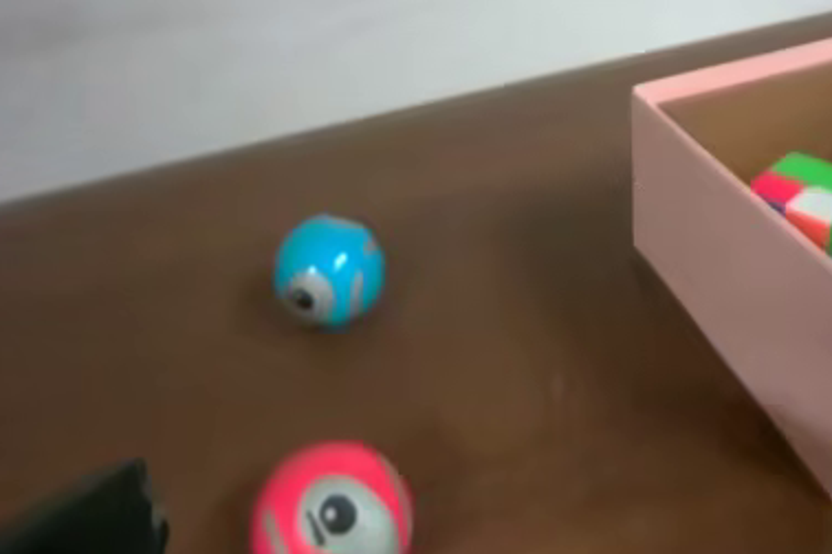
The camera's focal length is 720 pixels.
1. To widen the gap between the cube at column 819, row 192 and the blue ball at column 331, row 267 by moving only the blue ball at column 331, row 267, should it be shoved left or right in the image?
Left
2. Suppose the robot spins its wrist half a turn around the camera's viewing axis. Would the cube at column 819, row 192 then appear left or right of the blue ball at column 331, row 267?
Left
